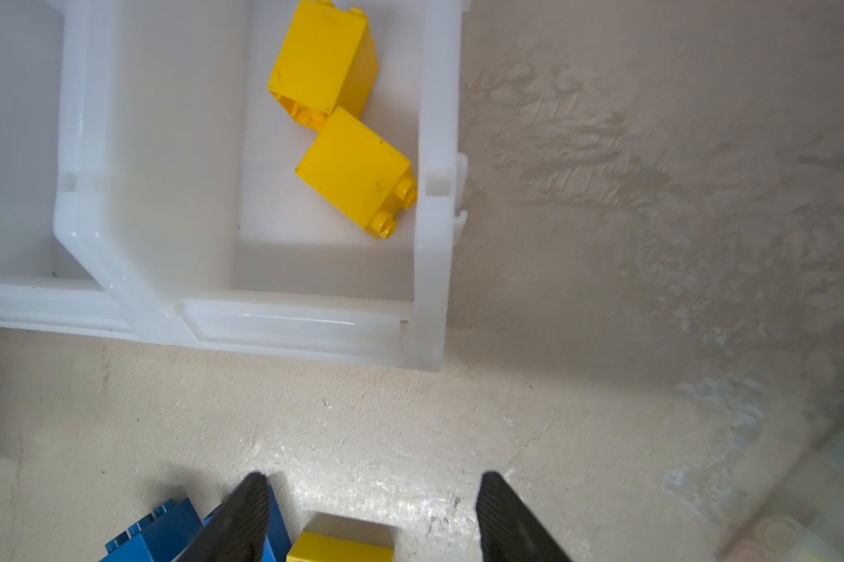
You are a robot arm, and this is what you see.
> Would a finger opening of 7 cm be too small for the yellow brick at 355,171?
no
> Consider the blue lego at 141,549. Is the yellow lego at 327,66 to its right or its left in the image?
right
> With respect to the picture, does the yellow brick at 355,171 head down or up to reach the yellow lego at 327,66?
up
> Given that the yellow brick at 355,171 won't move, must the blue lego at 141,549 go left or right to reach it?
right
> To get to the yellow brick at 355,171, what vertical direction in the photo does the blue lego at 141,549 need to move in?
up
